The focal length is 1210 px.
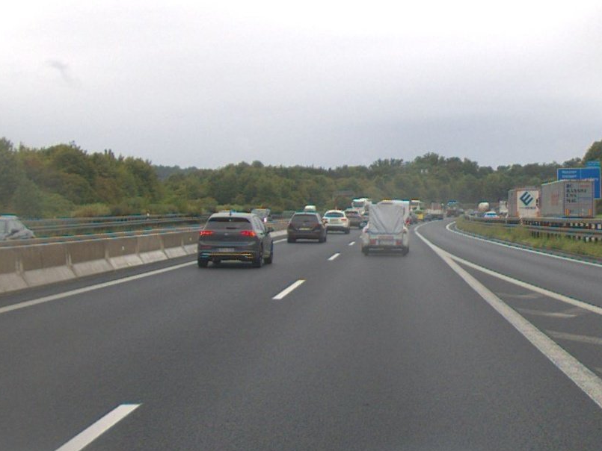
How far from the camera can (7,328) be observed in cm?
1622

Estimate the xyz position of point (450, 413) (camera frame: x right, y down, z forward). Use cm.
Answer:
(115, 138, 924)

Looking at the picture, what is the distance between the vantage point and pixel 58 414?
30.6ft

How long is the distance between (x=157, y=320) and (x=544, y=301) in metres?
7.11

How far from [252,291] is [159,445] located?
15626mm

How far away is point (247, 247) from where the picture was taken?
3217 centimetres

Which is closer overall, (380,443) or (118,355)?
(380,443)

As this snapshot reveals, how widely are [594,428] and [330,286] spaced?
55.1 ft

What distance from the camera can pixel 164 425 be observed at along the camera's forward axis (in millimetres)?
8859

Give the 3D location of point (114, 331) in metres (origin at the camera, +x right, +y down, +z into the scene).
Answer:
(-2.36, 1.28, 15.68)

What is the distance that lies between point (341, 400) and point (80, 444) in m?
2.48

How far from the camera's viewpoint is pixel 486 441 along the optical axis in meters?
8.17

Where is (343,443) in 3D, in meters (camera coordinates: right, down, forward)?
(0.29, 1.40, 8.13)

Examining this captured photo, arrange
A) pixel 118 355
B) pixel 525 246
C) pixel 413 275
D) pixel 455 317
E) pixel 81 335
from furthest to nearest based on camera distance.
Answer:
1. pixel 525 246
2. pixel 413 275
3. pixel 455 317
4. pixel 81 335
5. pixel 118 355

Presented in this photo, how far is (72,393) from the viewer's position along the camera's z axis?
34.4 ft

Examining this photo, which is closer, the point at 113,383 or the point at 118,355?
the point at 113,383

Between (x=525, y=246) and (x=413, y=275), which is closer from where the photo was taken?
(x=413, y=275)

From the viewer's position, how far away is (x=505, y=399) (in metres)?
9.93

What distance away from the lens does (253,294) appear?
2254 centimetres

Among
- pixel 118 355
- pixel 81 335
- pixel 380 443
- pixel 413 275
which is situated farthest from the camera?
pixel 413 275

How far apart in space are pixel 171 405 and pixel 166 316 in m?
8.10

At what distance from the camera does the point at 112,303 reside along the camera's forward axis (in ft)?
66.3

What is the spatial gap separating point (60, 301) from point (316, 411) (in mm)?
12032
